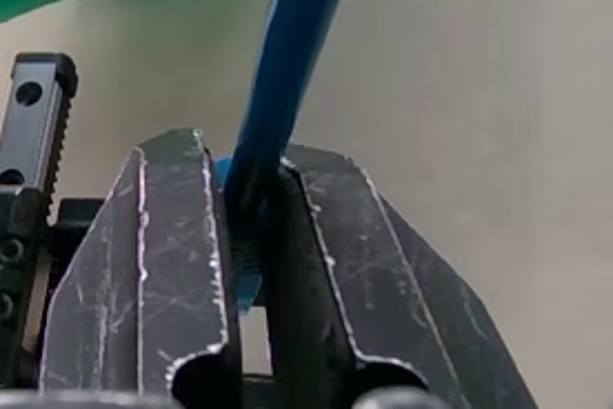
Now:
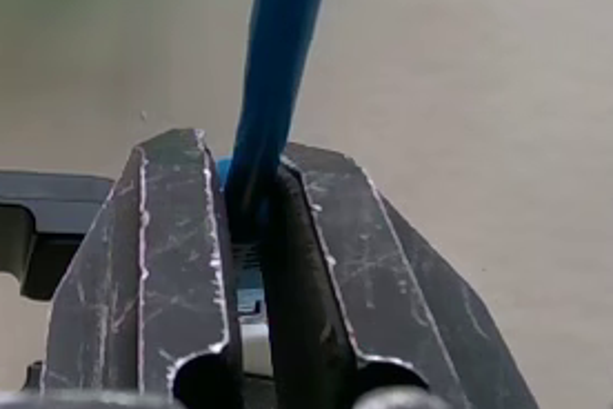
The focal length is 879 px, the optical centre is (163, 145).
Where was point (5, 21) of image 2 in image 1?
[174, 80]
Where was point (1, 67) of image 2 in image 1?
[176, 120]
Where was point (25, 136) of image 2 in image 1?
hidden
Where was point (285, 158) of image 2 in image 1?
on the gripper
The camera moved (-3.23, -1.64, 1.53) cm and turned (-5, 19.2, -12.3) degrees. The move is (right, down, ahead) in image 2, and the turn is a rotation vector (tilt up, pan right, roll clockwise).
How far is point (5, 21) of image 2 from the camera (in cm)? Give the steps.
In image 1: (174, 80)
Lens distortion: small
Corrected for the turn = (174, 80) rotated by (5, -19.2, 12.3) degrees = (-106, -32)
Shift in x = -106 - 5 = -111 px
Pixels from centre = -106 - 163 = -269 px
Depth = (focal length · move right - pixels from centre · move ahead) / shift = (879 · (-3.23) - (-269) · 1.53) / (-111) = (-2839.17 - (-411.57)) / (-111) = -2427.6 / (-111) = 21.9 cm
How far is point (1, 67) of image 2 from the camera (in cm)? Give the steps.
In image 1: (176, 120)
Lens distortion: small
Corrected for the turn = (176, 120) rotated by (5, -19.2, 12.3) degrees = (-113, 10)
Shift in x = -113 - 1 = -114 px
Pixels from centre = -113 - 163 = -276 px
Depth = (focal length · move right - pixels from centre · move ahead) / shift = (879 · (-3.23) - (-276) · 1.53) / (-114) = (-2839.17 - (-422.28)) / (-114) = -2416.89 / (-114) = 21.2 cm
